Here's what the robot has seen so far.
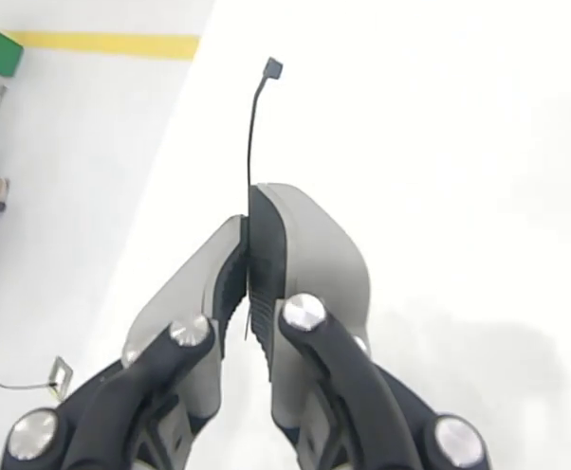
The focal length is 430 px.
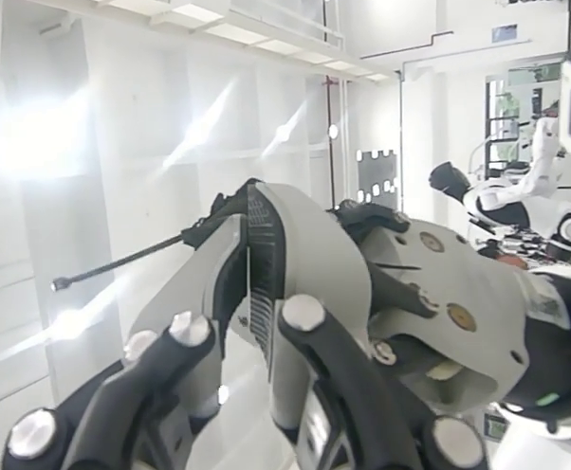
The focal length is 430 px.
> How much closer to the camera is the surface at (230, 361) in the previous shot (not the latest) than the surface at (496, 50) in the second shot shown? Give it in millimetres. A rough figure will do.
6243
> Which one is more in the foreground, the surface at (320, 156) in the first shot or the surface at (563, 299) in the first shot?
surface at (563, 299) in the first shot
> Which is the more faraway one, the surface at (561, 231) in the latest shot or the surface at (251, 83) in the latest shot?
surface at (251, 83) in the latest shot
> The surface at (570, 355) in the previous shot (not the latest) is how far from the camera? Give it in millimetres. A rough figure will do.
263
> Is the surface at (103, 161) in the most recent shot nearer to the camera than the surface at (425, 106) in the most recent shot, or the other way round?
surface at (103, 161) in the most recent shot
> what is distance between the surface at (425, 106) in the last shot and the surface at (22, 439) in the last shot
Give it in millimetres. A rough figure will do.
8062
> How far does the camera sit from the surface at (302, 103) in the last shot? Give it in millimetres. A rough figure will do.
7535
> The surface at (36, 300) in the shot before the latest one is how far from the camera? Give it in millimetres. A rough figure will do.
1655
